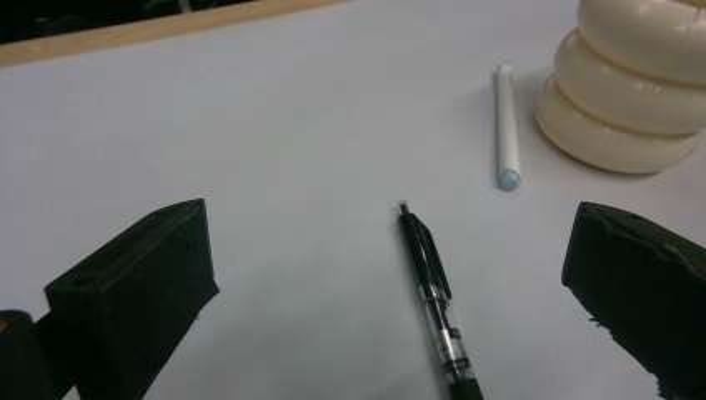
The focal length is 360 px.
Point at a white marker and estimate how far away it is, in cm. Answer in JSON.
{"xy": [507, 127], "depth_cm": 25.6}
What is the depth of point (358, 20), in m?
0.378
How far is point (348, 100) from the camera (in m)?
0.282
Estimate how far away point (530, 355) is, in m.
0.160
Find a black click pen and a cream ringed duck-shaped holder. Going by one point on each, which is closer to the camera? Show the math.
Black click pen: pixel (433, 289), depth ~ 17.1 cm
Cream ringed duck-shaped holder: pixel (633, 82), depth ~ 19.5 cm
Depths: 17.1 < 19.5
Answer: black click pen
